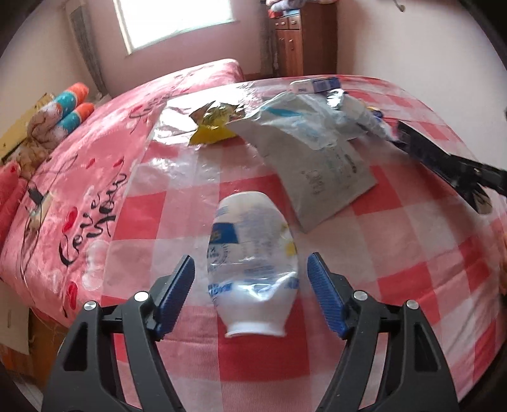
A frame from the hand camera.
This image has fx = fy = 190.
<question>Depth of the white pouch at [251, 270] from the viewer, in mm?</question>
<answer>The white pouch at [251, 270] sits about 105 mm away.</answer>
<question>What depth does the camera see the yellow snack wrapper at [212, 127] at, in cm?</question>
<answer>Roughly 20.7 cm from the viewpoint.</answer>
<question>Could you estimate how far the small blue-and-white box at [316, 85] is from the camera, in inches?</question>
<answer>It's roughly 9.6 in from the lens.</answer>
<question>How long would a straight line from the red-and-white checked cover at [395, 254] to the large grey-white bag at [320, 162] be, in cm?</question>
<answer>That's roughly 9.6 cm.</answer>
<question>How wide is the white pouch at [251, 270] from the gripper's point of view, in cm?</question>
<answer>Maybe 5.5 cm.</answer>
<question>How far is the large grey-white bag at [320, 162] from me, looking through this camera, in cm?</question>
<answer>Around 14.3 cm.</answer>
